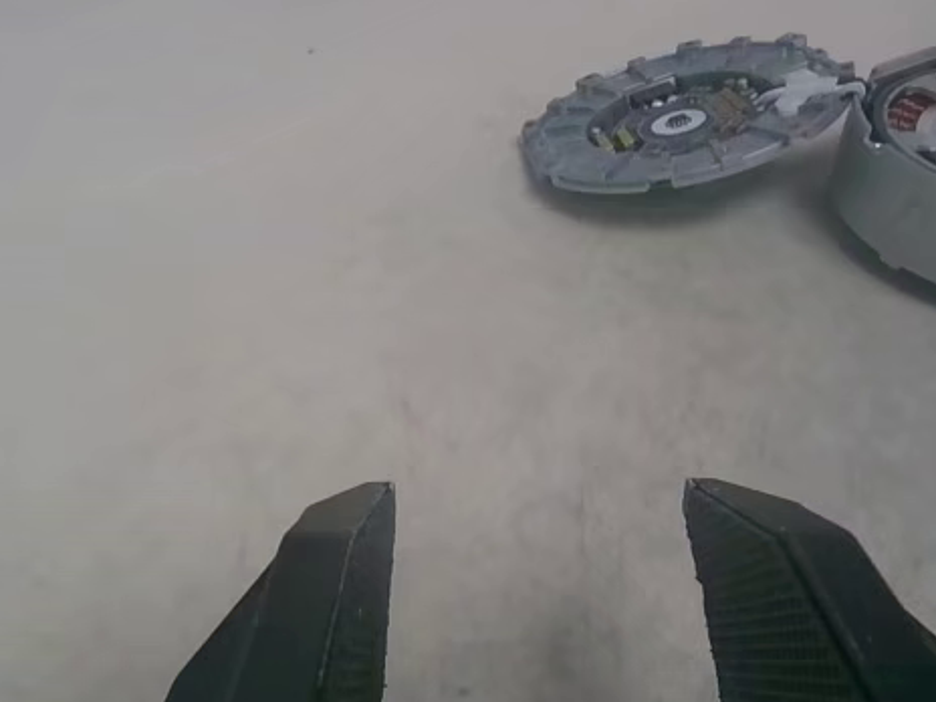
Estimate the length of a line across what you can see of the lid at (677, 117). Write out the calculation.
Physical span ≈ 8.6 cm
Opposite edges: (529, 164), (849, 65)
Apparent span = √((849 - 529)² + (164 - 65)²) = 335 px
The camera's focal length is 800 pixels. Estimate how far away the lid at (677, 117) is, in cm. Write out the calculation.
Distance = focal length · physical span / apparent span = 800 · 8.6 / 335 = 20.5 cm
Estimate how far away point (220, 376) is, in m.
0.182
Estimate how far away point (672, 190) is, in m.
0.220
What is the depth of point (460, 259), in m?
0.203
